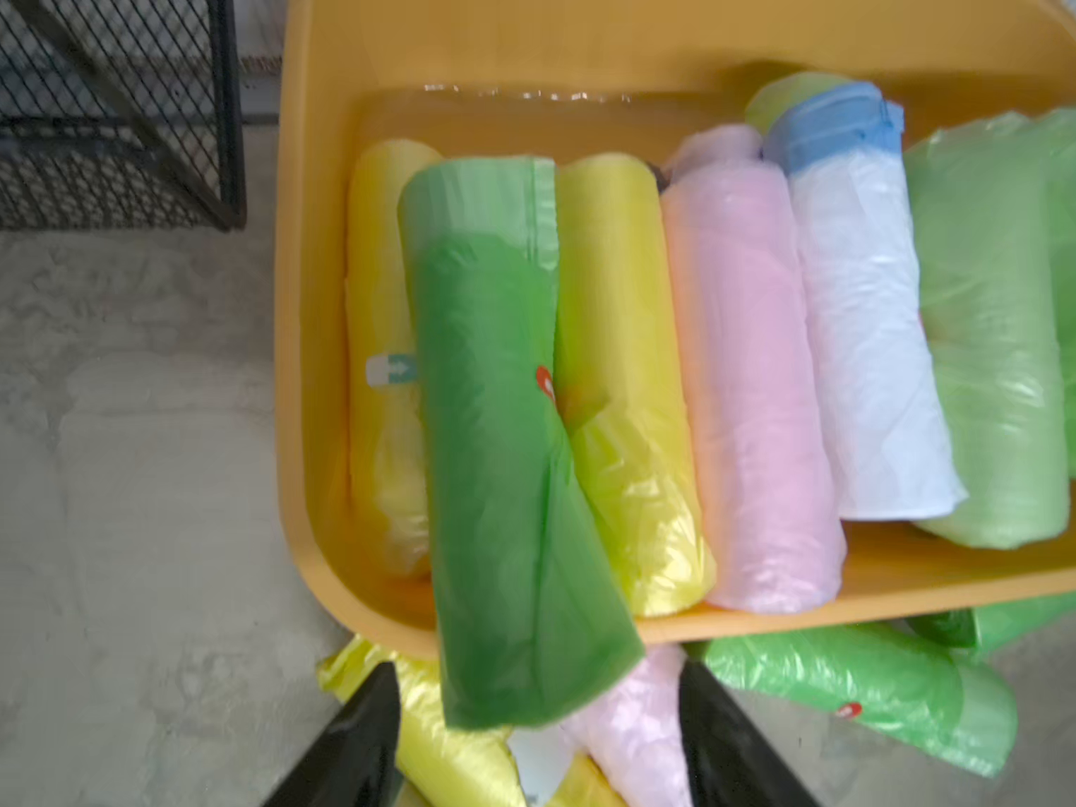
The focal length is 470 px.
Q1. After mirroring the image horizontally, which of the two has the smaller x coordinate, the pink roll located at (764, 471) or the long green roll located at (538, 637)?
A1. The pink roll.

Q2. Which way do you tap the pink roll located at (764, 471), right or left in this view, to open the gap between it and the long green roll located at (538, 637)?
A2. Right.

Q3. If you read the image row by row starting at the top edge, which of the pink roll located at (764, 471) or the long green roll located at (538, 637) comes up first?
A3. The pink roll.

